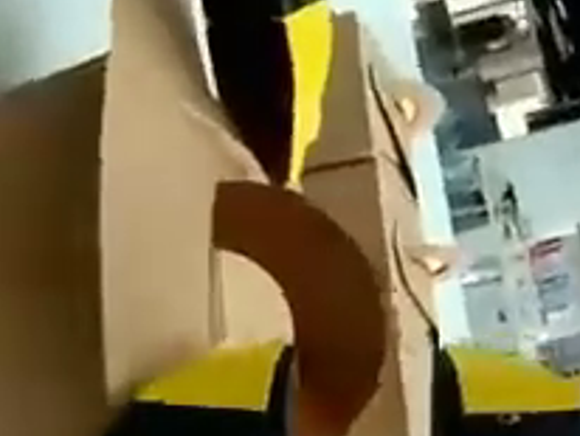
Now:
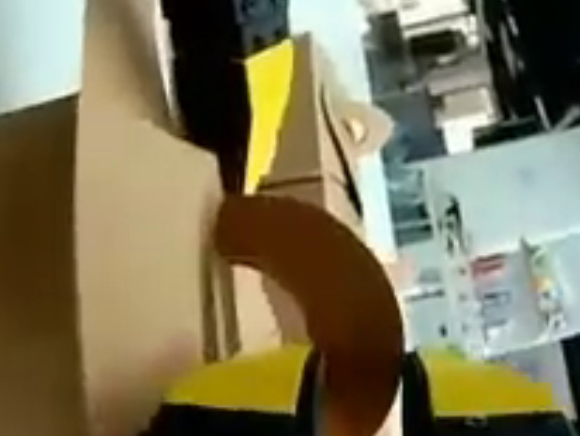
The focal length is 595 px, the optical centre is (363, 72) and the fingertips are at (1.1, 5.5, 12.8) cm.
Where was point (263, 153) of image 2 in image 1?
[308, 120]
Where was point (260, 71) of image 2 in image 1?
[300, 31]
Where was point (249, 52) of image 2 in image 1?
[287, 10]
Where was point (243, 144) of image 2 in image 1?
[288, 110]
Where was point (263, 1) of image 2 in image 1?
out of view
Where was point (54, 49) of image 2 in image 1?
[86, 31]
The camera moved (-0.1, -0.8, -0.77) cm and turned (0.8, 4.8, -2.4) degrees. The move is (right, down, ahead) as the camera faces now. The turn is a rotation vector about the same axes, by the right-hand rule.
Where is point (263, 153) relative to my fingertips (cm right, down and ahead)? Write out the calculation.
Same point in image 1: (308, 120)
Lens distortion: small
With the camera's turn undone = (308, 120) rotated by (-0.8, -4.8, 2.4) degrees = (255, 126)
Disparity in y = 126 − 153 = -27 px
Pixels from centre = 126 − 72 = 54 px
Depth = (focal length × move down − pixels from centre × move ahead) ÷ disparity = (595 × (-0.8) − 54 × (-0.77)) ÷ (-27) = (-476 − (-41.58)) ÷ (-27) = -434.42 ÷ (-27) = 16.1 cm
Right of the camera = (x − centre x) × depth ÷ focal length = (263 − 363) × 16.1 ÷ 595 = -2.7 cm
Down from the camera = (y − centre y) × depth ÷ focal length = (153 − 72) × 16.1 ÷ 595 = 2.2 cm
Offset = (right, down, depth) − fingertips = (-2.7, 2.2, 16.1) − (1.1, 5.5, 12.8) = (-3.8, -3.3, 3.3) cm
Is that point where the fingertips would close? no
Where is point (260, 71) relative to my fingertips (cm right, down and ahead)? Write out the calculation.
Same point in image 1: (300, 31)
Lens distortion: small
With the camera's turn undone = (300, 31) rotated by (-0.8, -4.8, 2.4) degrees = (251, 35)
Disparity in y = 35 − 71 = -36 px
Pixels from centre = 35 − 72 = -37 px
Depth = (focal length × move down − pixels from centre × move ahead) ÷ disparity = (595 × (-0.8) − (-37) × (-0.77)) ÷ (-36) = (-476 − 28.49) ÷ (-36) = -504.49 ÷ (-36) = 14.0 cm
Right of the camera = (x − centre x) × depth ÷ focal length = (260 − 363) × 14.0 ÷ 595 = -2.4 cm
Down from the camera = (y − centre y) × depth ÷ focal length = (71 − 72) × 14.0 ÷ 595 = 0.0 cm
Offset = (right, down, depth) − fingertips = (-2.4, 0.0, 14.0) − (1.1, 5.5, 12.8) = (-3.5, -5.5, 1.2) cm
Is that point where the fingertips would close? no
